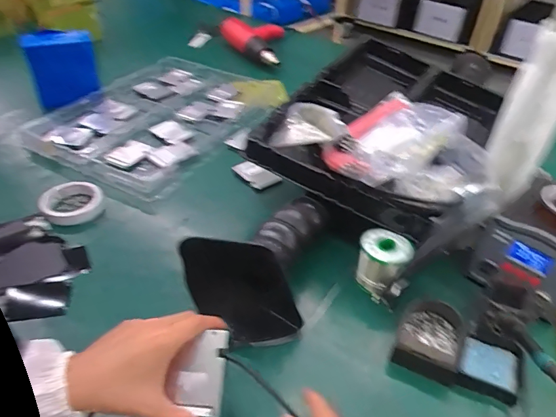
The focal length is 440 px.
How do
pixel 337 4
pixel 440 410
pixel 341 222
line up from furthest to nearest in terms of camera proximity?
pixel 337 4
pixel 341 222
pixel 440 410

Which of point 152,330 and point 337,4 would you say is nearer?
point 152,330

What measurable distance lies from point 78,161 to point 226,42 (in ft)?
2.209

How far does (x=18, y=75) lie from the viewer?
96.0 cm

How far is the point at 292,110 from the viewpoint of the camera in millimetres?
723

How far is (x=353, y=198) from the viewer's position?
658mm

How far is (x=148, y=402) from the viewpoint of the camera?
0.390 metres

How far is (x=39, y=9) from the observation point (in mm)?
1254

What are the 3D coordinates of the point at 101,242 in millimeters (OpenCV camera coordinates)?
(-279, 55, 693)

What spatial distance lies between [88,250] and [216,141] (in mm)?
341

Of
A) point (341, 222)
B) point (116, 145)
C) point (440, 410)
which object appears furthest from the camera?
point (116, 145)

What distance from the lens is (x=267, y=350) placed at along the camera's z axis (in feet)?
1.814

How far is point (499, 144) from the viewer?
61.4 cm

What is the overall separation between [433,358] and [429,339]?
0.036 metres

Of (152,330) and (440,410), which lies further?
(440,410)

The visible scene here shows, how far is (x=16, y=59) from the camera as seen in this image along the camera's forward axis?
0.938 m

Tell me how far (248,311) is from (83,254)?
0.968 feet

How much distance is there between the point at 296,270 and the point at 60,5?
1.067m

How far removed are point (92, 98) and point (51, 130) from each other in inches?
4.56

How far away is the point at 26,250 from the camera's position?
660 millimetres

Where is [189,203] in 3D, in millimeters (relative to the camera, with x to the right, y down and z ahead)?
(-158, -9, 775)

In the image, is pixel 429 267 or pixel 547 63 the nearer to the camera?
pixel 547 63

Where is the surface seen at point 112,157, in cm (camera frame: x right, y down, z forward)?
(-32.1, -10.0, 84.7)
